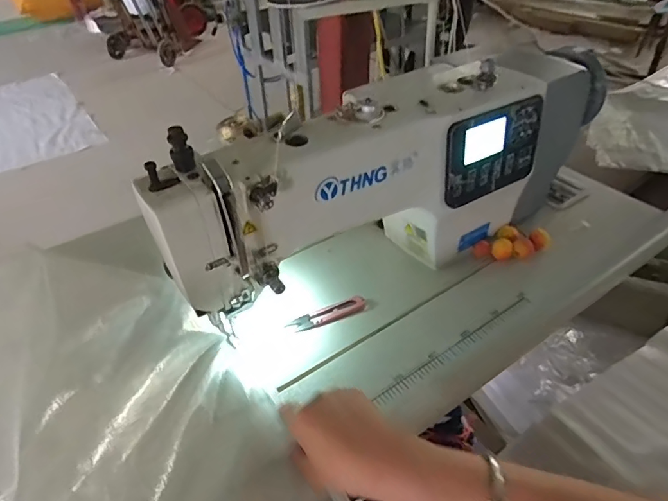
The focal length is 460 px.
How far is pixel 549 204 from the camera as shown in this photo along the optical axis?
0.704 m

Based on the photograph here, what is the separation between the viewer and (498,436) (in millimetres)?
1105

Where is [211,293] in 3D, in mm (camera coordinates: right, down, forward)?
(-117, 41, 440)

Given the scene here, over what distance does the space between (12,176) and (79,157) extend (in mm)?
301

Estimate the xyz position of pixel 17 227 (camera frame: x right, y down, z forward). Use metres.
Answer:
(-1.532, -0.110, 2.232)

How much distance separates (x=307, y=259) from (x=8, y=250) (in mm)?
2250

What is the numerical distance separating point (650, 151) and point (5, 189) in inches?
103.40

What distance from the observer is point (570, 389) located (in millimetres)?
917

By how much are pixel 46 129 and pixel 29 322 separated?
8.101 feet

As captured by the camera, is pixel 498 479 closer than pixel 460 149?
Yes

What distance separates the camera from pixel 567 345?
994mm

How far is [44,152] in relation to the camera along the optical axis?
89.85 inches

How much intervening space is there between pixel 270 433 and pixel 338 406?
86 mm

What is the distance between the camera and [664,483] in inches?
26.11

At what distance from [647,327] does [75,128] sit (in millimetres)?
2545

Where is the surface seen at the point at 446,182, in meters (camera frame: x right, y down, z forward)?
(0.124, -0.075, 0.509)

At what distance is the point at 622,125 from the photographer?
1.523m

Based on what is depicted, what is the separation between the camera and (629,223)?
724 mm

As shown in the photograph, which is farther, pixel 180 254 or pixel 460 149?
pixel 460 149

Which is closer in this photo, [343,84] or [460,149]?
[460,149]

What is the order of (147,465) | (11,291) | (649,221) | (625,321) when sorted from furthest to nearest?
(625,321) → (649,221) → (11,291) → (147,465)

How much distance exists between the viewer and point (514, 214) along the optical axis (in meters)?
0.646

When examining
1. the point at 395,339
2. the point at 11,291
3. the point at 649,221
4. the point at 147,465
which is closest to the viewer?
the point at 147,465
